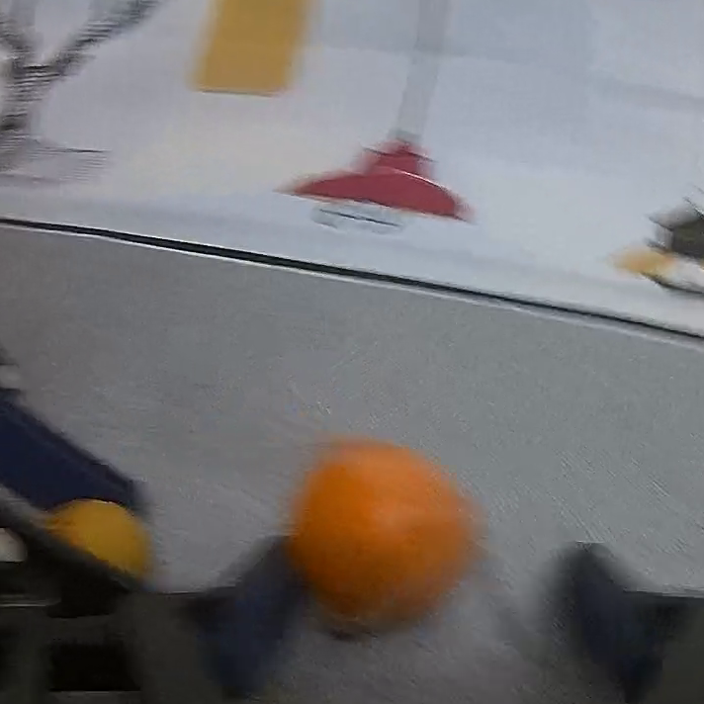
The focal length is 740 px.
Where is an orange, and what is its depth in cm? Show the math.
Position in the image: (383, 535)
Edge pixels: (314, 593), (439, 468)
Size in pixels = sqrt((439 - 314)^2 + (593 - 468)^2) = 177 px
True size: about 3.3 cm
Depth = focal length * true size / size in pixels = 740 * 3.3 / 177 = 13.8 cm
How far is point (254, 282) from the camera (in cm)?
26.2
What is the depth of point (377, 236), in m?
0.286
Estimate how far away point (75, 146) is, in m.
0.356
